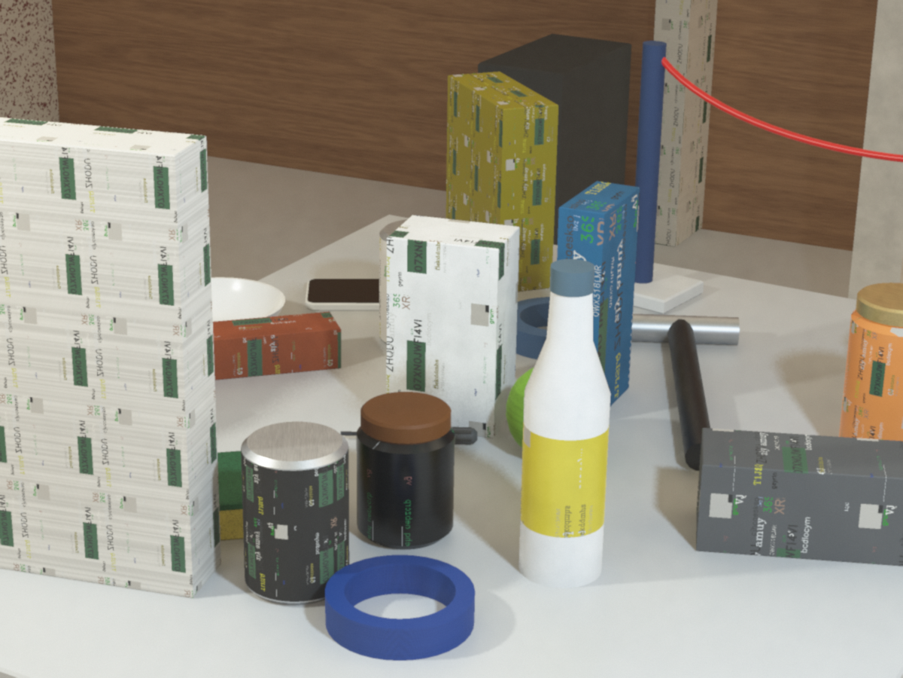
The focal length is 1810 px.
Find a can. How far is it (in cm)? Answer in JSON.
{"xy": [294, 510], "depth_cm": 122.5}
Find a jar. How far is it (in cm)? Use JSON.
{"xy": [405, 470], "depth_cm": 130.5}
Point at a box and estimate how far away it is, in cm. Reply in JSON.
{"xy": [504, 164], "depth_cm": 180.3}
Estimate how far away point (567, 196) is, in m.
4.144
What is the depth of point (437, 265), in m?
1.480
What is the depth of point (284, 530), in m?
1.231
